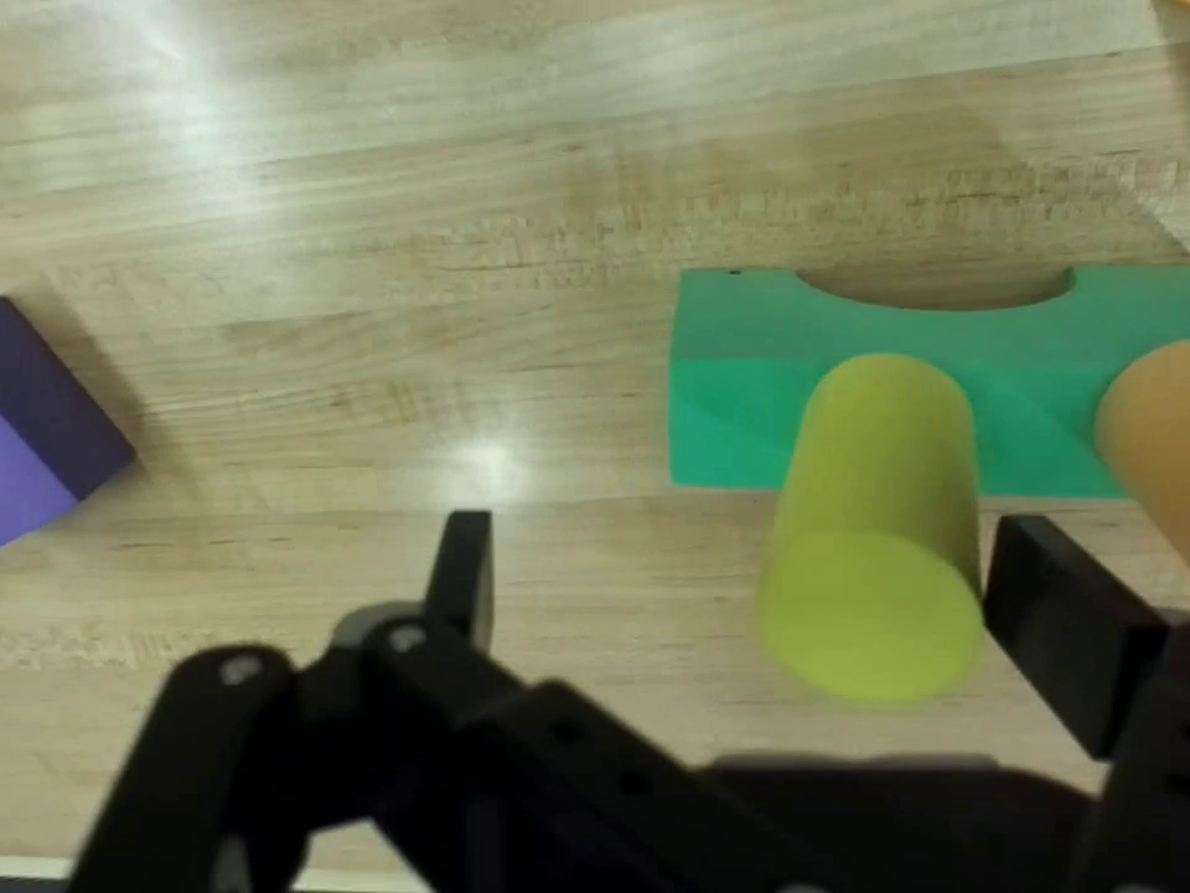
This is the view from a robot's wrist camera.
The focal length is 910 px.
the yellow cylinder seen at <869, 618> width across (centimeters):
3.5
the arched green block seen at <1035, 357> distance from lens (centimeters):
21.0
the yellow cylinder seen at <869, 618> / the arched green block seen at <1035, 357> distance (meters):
0.093
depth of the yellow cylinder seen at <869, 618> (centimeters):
15.4
